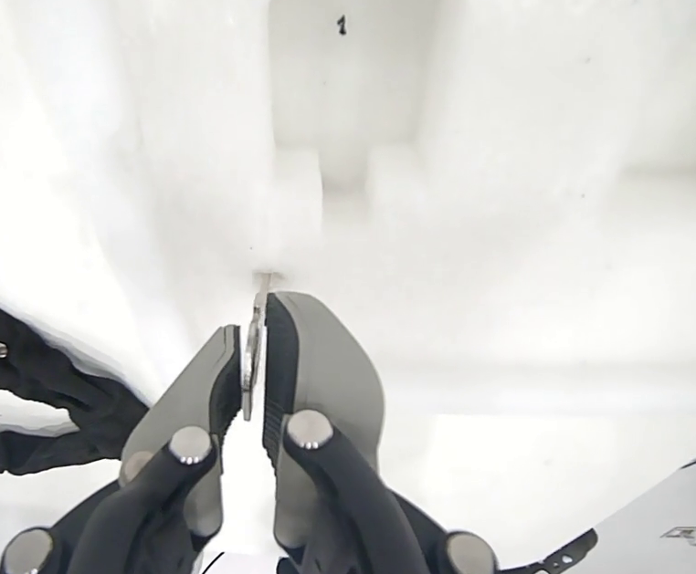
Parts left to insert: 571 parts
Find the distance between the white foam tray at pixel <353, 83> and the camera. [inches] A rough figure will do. 5 inches.
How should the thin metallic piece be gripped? Gently, by its flat sides
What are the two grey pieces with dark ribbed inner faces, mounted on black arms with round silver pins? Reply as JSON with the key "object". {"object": "gripper fingers"}
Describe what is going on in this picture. A gripper with two grey fingers is positioned around a thin, shiny metallic piece standing at a white surface. The surface is molded with recesses and raised steps, and a small black mark sits near the top. Other black mechanical parts show at the left and lower right edges.
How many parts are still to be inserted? 571 parts
